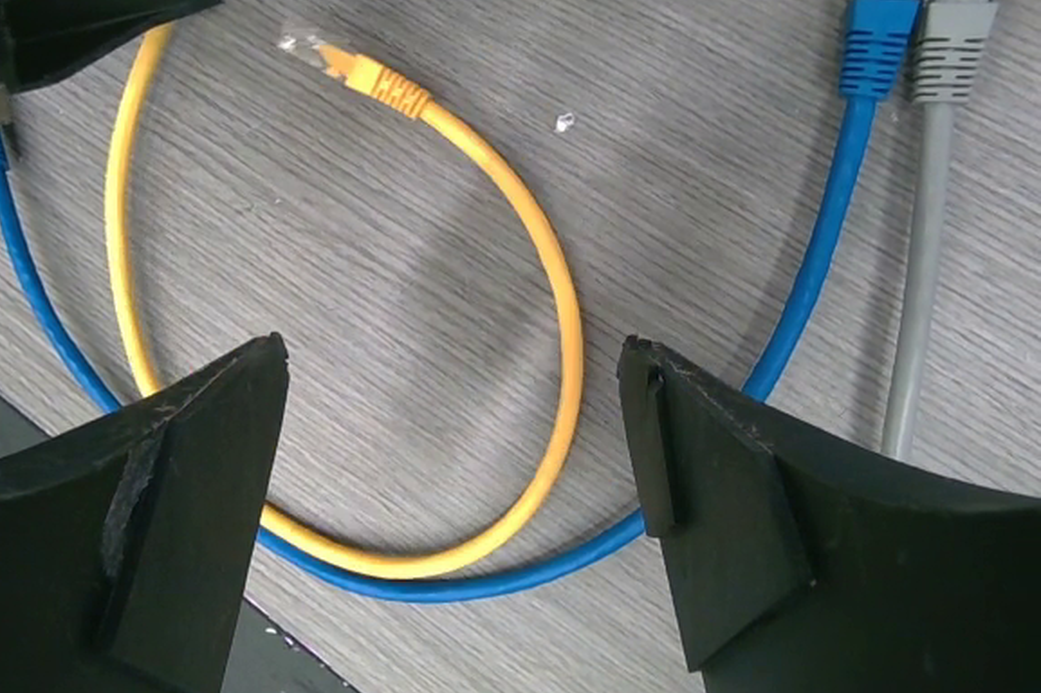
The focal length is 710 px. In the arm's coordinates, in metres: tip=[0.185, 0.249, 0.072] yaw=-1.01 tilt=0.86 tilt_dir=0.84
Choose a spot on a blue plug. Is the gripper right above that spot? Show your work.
Blue plug: at (872, 26)
Spot straight below the gripper: (516, 326)
Gap right in the picture: about 0.085 m
Gap up in the picture: about 0.074 m
Picture right, in the arm's axes = (cos(yaw), sin(yaw)) = (cos(-1.01), sin(-1.01)) = (0.532, -0.847)
Picture up, in the arm's axes = (-sin(yaw), cos(yaw)) = (0.847, 0.532)
Move = gap right * picture right + gap up * picture up = 0.085 * (0.532, -0.847) + 0.074 * (0.847, 0.532) = (0.108, -0.033) m
New position = tip + move = (0.185, 0.249) + (0.108, -0.033) = (0.293, 0.216) m
Distance to move = sqrt(0.108^2 + (-0.033)^2) = 0.113 m
Lined up (within 0.02 m)? 0.113 >= 0.02, so no
